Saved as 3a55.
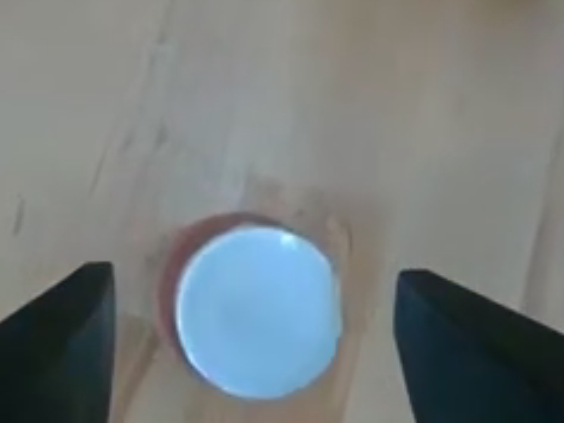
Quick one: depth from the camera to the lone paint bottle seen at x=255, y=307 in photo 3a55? 12.2 centimeters.
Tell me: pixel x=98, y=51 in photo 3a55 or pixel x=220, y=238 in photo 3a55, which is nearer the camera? Pixel x=220, y=238 in photo 3a55.
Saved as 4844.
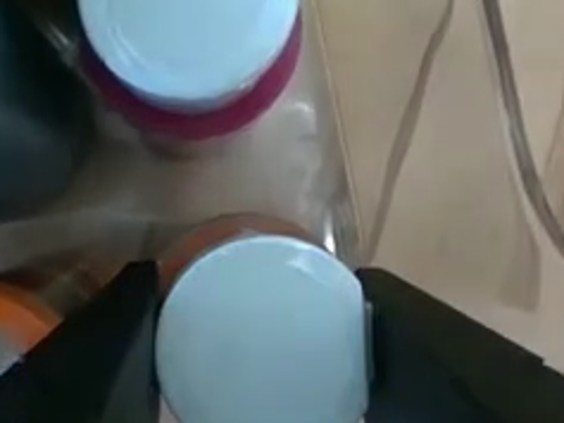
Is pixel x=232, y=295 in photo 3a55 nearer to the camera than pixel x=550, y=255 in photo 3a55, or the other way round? Pixel x=232, y=295 in photo 3a55.
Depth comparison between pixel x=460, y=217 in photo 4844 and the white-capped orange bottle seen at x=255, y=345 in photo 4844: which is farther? Pixel x=460, y=217 in photo 4844.
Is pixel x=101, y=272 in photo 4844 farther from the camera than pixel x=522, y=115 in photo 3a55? No.
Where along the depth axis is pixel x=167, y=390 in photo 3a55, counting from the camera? 21.8 centimeters.
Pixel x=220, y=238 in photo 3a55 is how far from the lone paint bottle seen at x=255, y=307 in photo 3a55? 1.2 centimeters.
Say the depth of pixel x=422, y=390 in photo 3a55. 10.1 centimeters.
